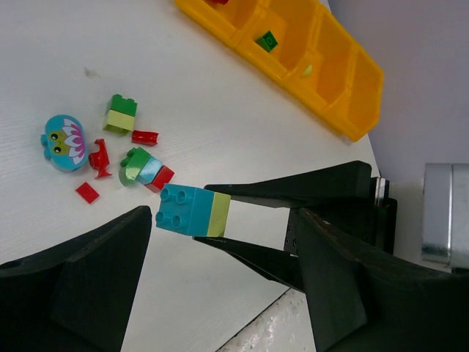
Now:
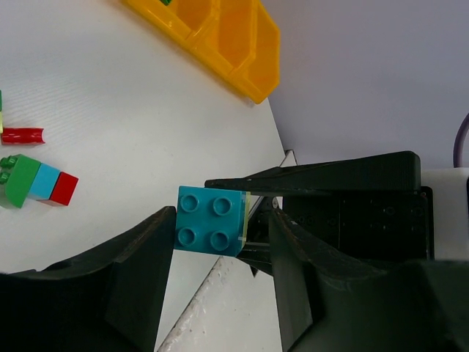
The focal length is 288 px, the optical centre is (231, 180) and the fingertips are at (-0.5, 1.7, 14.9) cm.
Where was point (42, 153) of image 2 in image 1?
[155, 153]
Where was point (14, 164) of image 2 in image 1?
[134, 153]
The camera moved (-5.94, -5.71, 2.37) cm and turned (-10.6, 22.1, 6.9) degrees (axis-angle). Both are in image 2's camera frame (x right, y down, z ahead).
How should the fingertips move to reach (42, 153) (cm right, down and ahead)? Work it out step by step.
Match in image 1: (155, 153)
Lens distortion: small
Without the rotation = (155, 153) rotated by (10.6, -22.1, -6.9) degrees = (1, 105)
Parallax in y = 105 − 153 = -48 px
Pixels from centre = 105 − 180 = -75 px
Depth = (focal length × move down − pixels from centre × move ahead) ÷ parallax = (288 × (-5.71) − (-75) × 2.37) ÷ (-48) = (-1644.48 − (-177.75)) ÷ (-48) = -1466.73 ÷ (-48) = 30.6 cm
Right of the camera ≈ -20.3 cm
Down from the camera ≈ -2.9 cm
Offset = (right, down, depth) − fingertips = (-20.3, -2.9, 30.6) − (-0.5, 1.7, 14.9) = (-19.8, -4.6, 15.7) cm
Between the fingers? no
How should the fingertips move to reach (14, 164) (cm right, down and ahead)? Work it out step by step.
Match in image 1: (134, 153)
Lens distortion: small
Without the rotation = (134, 153) rotated by (10.6, -22.1, -6.9) degrees = (-32, 106)
Parallax in y = 106 − 164 = -58 px
Pixels from centre = 106 − 180 = -74 px
Depth = (focal length × move down − pixels from centre × move ahead) ÷ parallax = (288 × (-5.71) − (-74) × 2.37) ÷ (-58) = (-1644.48 − (-175.38)) ÷ (-58) = -1469.1 ÷ (-58) = 25.3 cm
Right of the camera ≈ -19.5 cm
Down from the camera ≈ -1.4 cm
Offset = (right, down, depth) − fingertips = (-19.5, -1.4, 25.3) − (-0.5, 1.7, 14.9) = (-19.0, -3.1, 10.4) cm
Between the fingers? no
